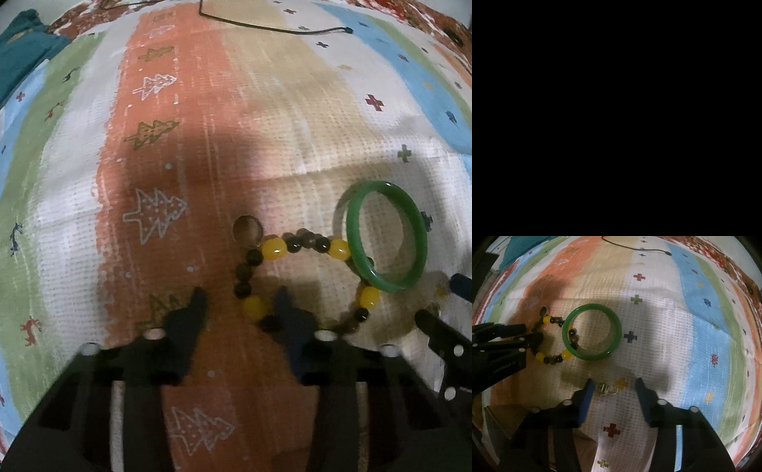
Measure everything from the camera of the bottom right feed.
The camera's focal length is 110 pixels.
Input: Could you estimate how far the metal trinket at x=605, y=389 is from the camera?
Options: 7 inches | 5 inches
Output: 5 inches
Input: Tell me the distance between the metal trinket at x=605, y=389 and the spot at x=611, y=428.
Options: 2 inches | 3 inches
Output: 2 inches
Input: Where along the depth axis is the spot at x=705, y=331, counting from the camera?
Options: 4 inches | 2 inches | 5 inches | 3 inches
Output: 5 inches
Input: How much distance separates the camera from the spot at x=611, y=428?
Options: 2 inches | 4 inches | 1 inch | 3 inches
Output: 4 inches
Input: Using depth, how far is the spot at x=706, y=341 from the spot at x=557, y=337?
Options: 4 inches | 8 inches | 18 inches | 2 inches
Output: 8 inches
